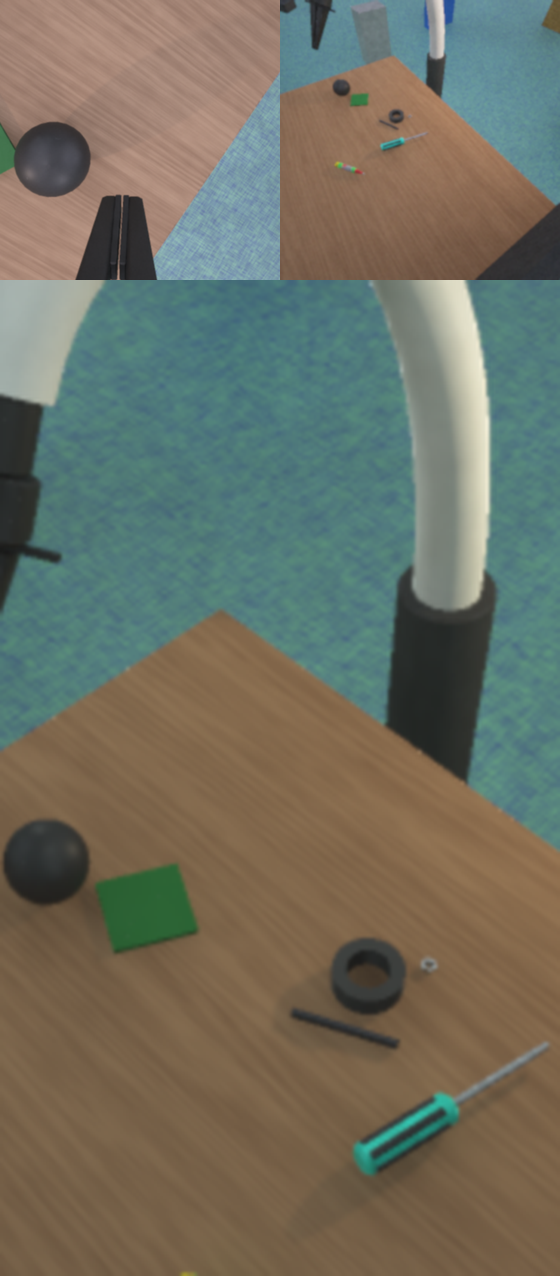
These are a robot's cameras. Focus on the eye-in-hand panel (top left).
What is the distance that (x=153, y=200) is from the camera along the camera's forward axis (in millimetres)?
327

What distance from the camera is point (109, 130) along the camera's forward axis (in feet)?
1.025

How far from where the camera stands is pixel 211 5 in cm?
31.2

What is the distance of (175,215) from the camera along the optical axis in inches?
13.10

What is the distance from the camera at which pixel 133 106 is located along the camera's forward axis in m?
0.313

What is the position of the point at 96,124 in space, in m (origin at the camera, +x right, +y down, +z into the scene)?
(-0.043, -0.015, 0.310)

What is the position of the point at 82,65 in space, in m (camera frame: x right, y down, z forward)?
(-0.055, -0.071, 0.301)

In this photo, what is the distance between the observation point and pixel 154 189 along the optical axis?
12.84 inches

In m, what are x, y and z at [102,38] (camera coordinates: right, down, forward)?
(-0.035, -0.097, 0.301)

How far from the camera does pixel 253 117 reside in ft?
4.049

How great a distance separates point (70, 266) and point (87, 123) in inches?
5.63

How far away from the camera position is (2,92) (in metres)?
0.294

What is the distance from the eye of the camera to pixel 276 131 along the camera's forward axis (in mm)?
1255
